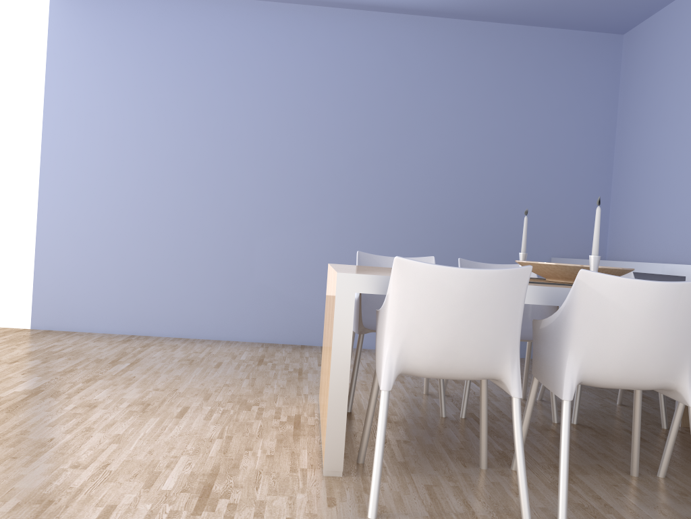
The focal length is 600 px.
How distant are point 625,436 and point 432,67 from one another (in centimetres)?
315

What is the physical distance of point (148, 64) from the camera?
184 inches

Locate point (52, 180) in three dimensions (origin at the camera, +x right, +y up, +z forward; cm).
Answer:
(-228, 62, 466)

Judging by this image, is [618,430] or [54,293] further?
[54,293]

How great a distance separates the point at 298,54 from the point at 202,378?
269 centimetres

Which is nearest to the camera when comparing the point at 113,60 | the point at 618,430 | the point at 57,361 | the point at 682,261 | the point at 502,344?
the point at 502,344

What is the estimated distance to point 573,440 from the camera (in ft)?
8.99

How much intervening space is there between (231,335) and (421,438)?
2.49 metres

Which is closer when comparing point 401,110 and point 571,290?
point 571,290

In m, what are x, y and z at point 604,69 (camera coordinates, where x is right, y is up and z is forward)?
(2.12, 1.55, 4.90)

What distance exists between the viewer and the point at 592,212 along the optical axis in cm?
492

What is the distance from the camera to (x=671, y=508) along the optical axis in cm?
203

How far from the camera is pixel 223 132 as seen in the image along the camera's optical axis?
4.72 m

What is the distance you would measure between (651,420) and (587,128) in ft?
8.53

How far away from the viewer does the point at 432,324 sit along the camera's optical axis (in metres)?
1.85

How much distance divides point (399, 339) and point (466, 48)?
361cm

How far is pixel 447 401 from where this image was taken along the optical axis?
10.8 ft

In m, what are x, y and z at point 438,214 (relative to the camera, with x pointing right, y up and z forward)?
(0.76, 0.36, 4.84)

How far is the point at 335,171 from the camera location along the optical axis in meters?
4.78

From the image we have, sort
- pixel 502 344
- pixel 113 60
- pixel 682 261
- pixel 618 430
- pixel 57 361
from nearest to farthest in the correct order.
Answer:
pixel 502 344 → pixel 618 430 → pixel 57 361 → pixel 682 261 → pixel 113 60

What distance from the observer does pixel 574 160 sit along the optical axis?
193 inches

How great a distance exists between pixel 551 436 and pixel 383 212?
246cm
